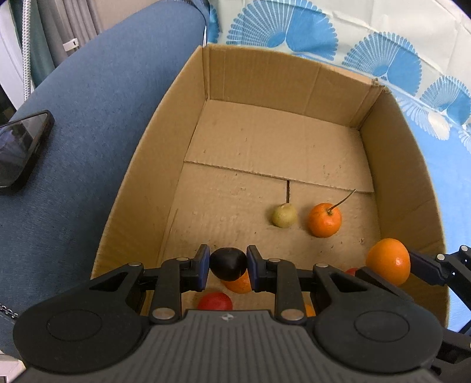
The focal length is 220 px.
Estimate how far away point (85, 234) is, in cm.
15.0
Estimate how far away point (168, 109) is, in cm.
19.4
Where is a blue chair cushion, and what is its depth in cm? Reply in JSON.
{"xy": [74, 147], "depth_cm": 14.8}
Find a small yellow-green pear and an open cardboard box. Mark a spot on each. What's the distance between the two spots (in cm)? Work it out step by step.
Small yellow-green pear: at (283, 216), depth ≈ 22.9 cm
Open cardboard box: at (165, 124), depth ≈ 19.5 cm
Gap across the image ≈ 14.9 cm
Depth gap = 22.9 - 19.5 = 3.4 cm
Total distance = √(gap across the image² + depth gap²) = √(14.9² + 3.4²) = 15.3 cm
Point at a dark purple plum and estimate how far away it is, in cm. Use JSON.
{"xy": [227, 263], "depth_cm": 13.1}
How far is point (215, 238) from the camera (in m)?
0.23
